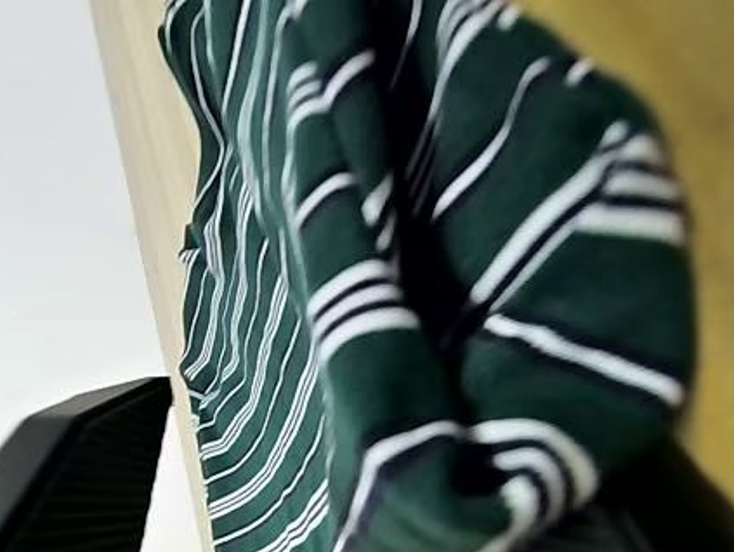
pixel <571, 188> depth from viewpoint = 8 cm.
depth at pixel <561, 89> = 8 cm.
distance from camera to pixel <566, 266> = 8 cm.
viewer distance to pixel <587, 37> = 9 cm.
pixel <516, 500> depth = 7 cm.
